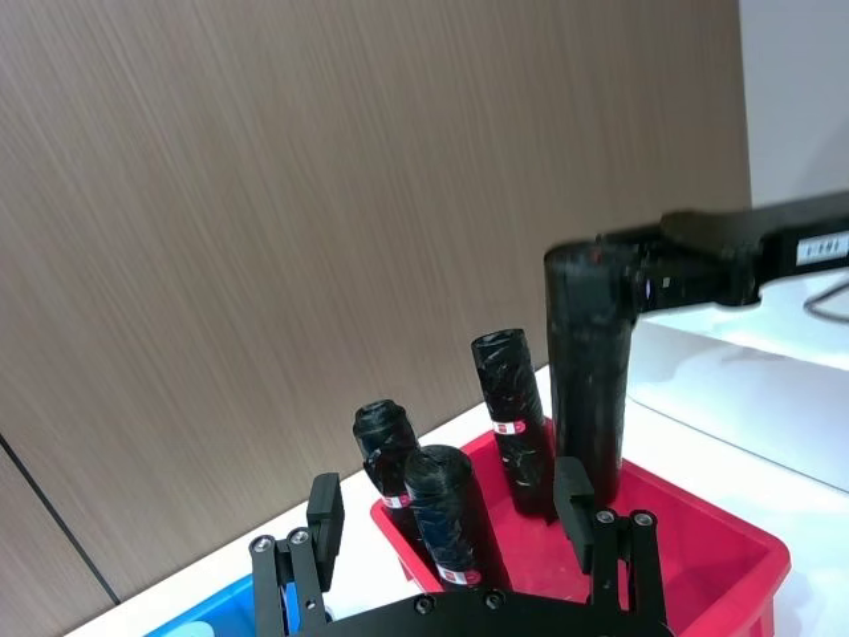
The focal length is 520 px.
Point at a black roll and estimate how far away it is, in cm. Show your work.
Pixel: (449, 507)
Opposite edges: (421, 532), (485, 511)
Apparent size = √((485 - 421)² + (532 - 511)²) = 67 px
Physical size ≈ 4.0 cm
Distance = focal length × physical size / apparent size = 520 × 4.0 / 67 = 31.0 cm
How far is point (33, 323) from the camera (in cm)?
44.4
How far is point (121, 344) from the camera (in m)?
0.477
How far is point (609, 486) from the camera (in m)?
0.316
